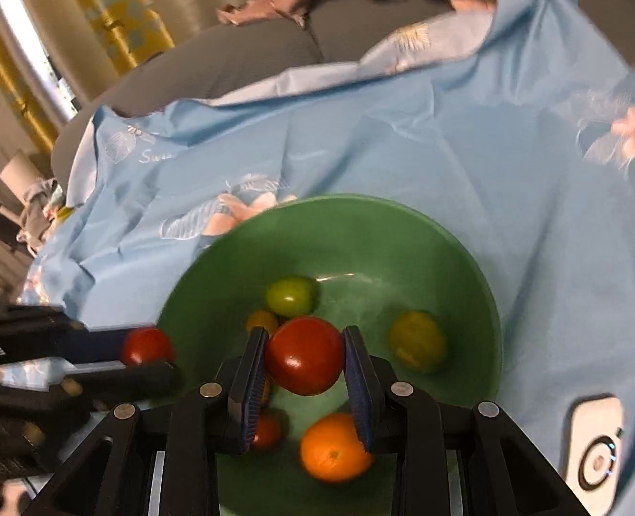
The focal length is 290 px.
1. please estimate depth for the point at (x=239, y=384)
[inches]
Approx. 3 inches
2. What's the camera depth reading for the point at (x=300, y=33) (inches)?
Approx. 17 inches
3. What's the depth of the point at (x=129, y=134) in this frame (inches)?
Approx. 20 inches
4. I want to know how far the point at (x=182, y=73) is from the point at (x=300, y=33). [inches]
Approx. 10 inches
